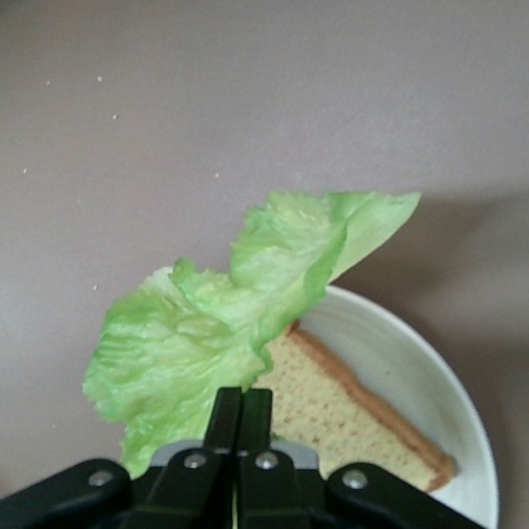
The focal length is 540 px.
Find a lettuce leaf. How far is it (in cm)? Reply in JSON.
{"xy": [188, 335], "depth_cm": 16.9}
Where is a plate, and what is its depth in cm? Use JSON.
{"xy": [392, 358], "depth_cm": 26.3}
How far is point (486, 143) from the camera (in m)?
0.256
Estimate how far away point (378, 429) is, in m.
0.265
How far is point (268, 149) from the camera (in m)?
0.301
